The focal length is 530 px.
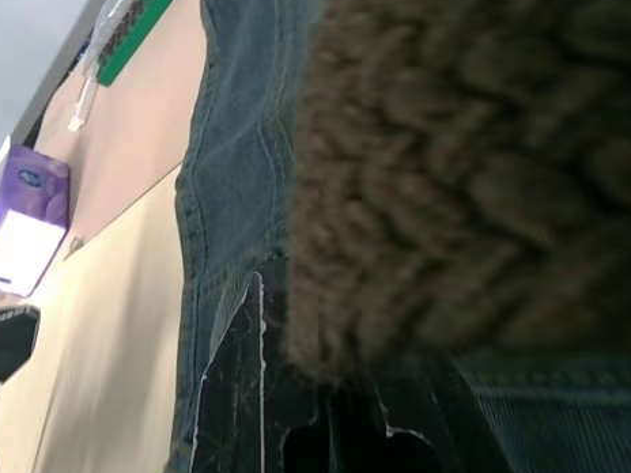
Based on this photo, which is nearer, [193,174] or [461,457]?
[461,457]

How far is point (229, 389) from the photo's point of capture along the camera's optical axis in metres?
0.066

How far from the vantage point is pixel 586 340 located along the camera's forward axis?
0.069m

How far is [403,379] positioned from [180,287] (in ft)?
0.743

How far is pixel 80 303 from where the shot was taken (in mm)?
396

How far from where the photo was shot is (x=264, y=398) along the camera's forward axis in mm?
64

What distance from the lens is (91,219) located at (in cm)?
44.7

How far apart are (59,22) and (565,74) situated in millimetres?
896

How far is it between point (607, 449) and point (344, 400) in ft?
0.222

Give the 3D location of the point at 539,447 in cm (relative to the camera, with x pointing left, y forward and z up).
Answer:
(-4.7, 11.7, -4.5)

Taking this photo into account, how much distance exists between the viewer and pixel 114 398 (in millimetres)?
297

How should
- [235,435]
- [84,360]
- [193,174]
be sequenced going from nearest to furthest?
[235,435], [193,174], [84,360]

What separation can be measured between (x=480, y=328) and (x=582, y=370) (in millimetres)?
60

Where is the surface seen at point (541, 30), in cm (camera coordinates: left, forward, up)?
(-2.8, 6.7, 2.5)

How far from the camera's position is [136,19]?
474 millimetres

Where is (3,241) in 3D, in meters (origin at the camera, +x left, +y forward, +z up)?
(0.288, 0.470, -0.005)

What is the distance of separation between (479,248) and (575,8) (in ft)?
0.101

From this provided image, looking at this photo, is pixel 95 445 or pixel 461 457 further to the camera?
pixel 95 445

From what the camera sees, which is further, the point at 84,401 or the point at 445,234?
the point at 84,401

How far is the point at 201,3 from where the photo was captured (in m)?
0.343

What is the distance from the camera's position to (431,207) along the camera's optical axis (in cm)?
7.6

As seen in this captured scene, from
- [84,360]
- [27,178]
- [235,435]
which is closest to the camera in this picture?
[235,435]

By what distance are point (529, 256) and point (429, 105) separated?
25mm
